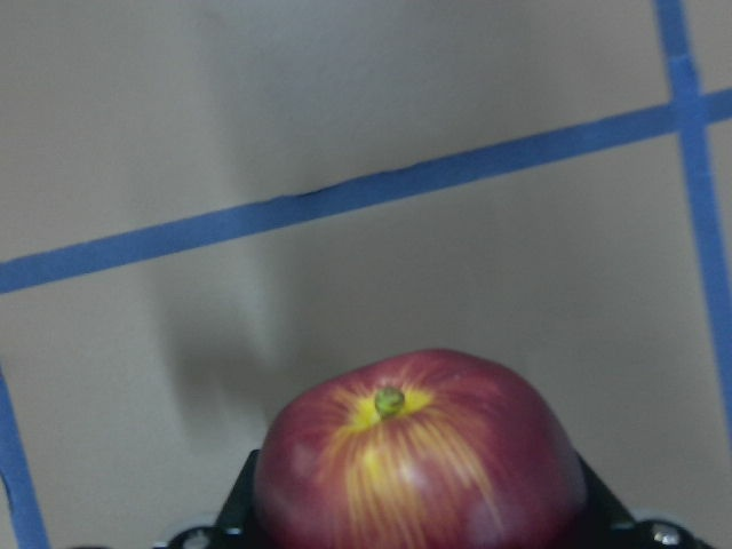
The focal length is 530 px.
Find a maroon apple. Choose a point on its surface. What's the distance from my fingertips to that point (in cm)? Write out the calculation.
Where the fingertips would meet: pixel (410, 466), depth ≈ 16.0 cm
Maroon apple: pixel (423, 448), depth ≈ 12.1 cm
Forward = object depth − fingertip depth = 12.1 − 16.0 = -3.9 cm
Right of the fingertips ≈ 0.0 cm
Down from the fingertips ≈ -1.8 cm
Straight-line distance = √(forward² + right² + down²) = √((-3.9)² + 0.0² + (-1.8)²) = 4.3 cm
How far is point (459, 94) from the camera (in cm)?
17.6
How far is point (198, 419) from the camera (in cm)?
18.1
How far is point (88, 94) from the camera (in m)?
0.17
